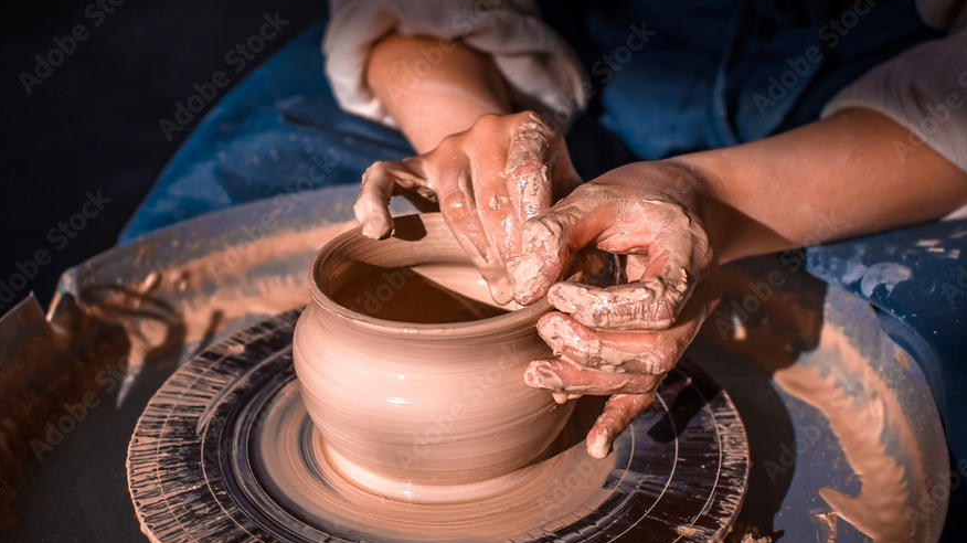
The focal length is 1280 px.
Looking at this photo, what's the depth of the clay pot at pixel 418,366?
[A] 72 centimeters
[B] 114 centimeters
A
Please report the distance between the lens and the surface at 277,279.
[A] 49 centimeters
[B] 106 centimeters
B
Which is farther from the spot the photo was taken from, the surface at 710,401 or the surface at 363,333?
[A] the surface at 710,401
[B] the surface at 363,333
A
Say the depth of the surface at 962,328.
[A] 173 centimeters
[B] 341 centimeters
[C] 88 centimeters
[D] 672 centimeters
C
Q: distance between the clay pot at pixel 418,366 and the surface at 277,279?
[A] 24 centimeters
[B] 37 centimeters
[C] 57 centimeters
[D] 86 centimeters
B
